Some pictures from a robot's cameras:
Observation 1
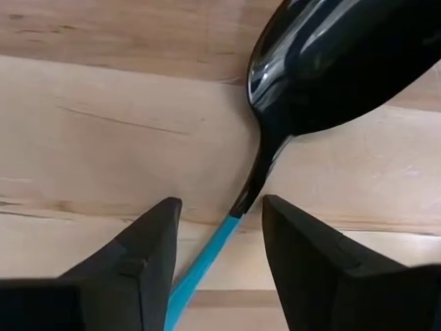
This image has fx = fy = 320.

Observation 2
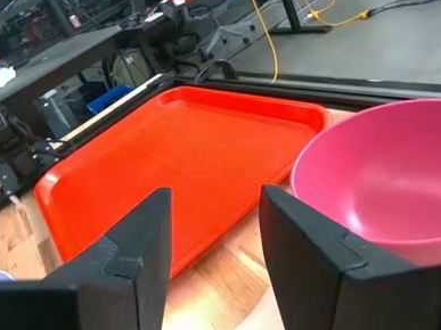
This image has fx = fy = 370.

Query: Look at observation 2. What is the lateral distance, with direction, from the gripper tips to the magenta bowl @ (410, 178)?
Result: Right: 0.183 meters
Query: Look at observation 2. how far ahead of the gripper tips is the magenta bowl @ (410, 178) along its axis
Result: 0.181 meters
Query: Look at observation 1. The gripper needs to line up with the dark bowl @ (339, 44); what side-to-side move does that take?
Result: Right: 0.024 meters
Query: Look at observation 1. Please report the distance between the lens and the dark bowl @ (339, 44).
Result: 0.071 meters
